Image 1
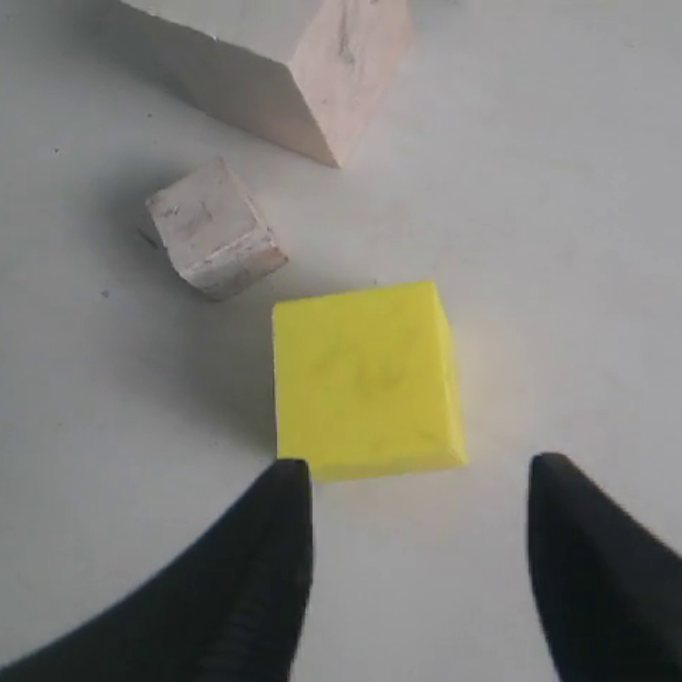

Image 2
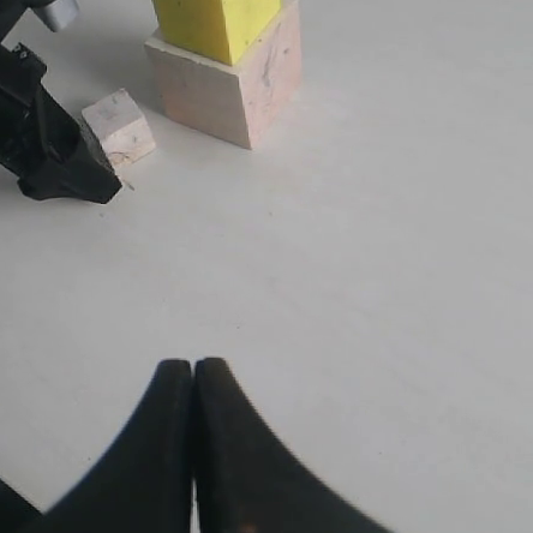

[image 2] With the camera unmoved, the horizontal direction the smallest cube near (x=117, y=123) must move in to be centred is right.
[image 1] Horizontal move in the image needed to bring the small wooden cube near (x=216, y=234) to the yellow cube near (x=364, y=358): right.
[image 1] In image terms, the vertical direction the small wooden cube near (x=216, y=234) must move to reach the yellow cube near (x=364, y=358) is down.
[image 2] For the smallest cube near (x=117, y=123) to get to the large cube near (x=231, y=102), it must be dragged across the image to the right.
